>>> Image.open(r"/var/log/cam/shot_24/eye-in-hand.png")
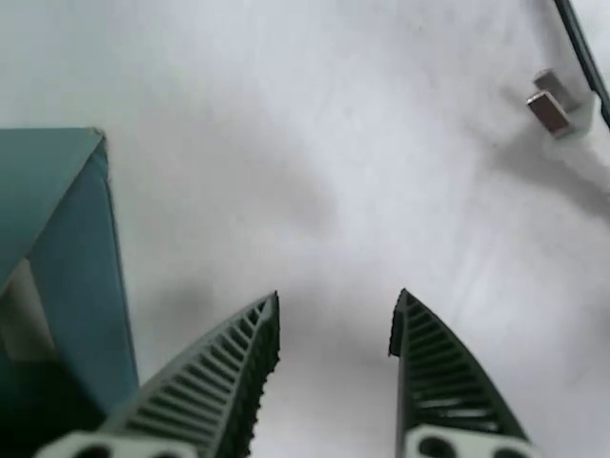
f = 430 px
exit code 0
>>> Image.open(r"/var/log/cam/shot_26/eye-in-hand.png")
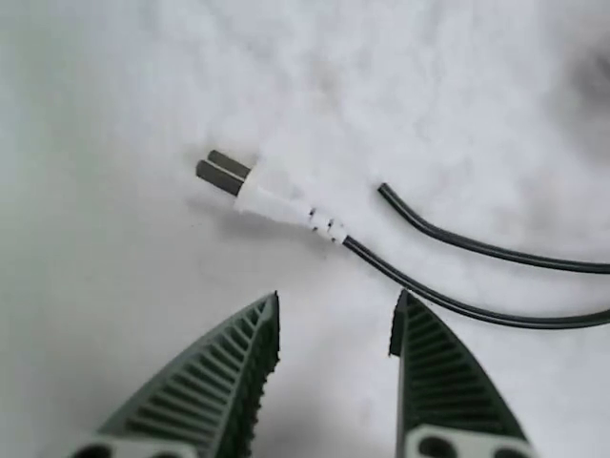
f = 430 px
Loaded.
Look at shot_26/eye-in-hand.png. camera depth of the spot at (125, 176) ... 16.3 centimetres
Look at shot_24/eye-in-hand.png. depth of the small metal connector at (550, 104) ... 13.2 centimetres
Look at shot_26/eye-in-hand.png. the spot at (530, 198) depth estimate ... 14.1 centimetres
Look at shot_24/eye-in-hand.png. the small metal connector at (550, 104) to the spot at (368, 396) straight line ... 12.4 centimetres
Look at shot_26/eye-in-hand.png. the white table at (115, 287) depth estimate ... 17.0 centimetres
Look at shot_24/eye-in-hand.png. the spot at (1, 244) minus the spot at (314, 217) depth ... -3.4 centimetres
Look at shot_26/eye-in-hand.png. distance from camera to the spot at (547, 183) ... 14.0 centimetres
